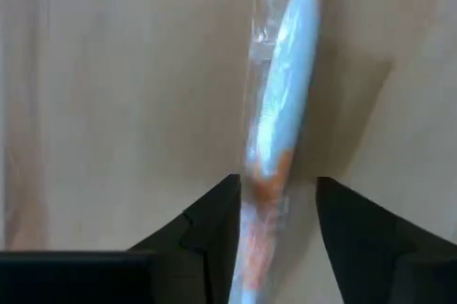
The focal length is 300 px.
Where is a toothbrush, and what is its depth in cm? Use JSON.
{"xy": [273, 137], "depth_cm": 10.6}
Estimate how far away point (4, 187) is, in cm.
10.8
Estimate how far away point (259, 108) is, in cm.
10.6
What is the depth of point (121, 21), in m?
0.095
